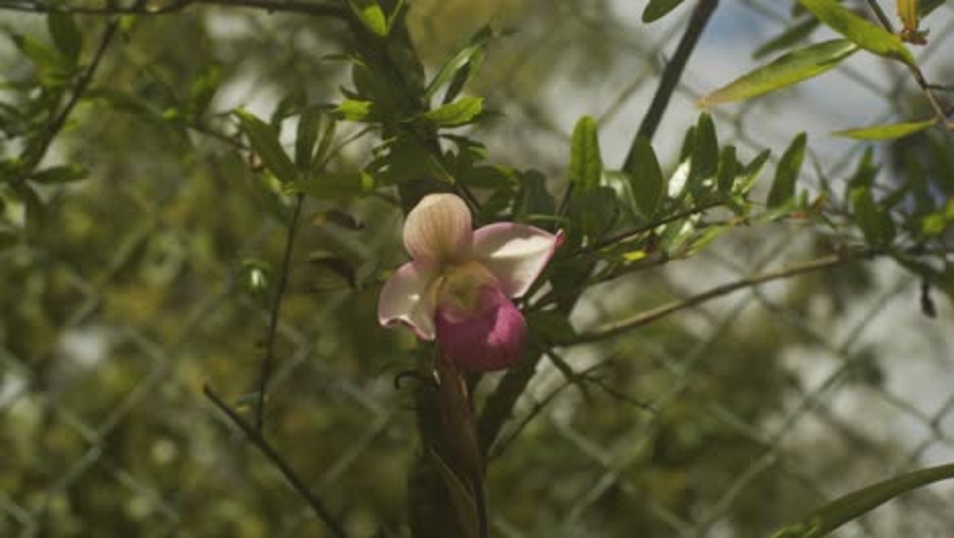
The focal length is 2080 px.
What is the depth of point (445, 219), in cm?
61.5
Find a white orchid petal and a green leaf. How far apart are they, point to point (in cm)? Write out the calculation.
White orchid petal: at (514, 253), depth: about 61.5 cm
Green leaf: at (783, 72), depth: about 61.2 cm
Difference in the image plane: about 9.5 cm
Depth difference = 61.5 - 61.2 = 0.3 cm
Distance = sqrt(difference in the image plane^2 + depth difference^2) = sqrt(9.5^2 + 0.3^2) = 9.5 cm
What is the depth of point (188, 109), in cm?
81.5
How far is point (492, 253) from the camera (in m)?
0.620
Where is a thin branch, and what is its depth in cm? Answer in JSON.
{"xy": [718, 294], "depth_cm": 83.3}
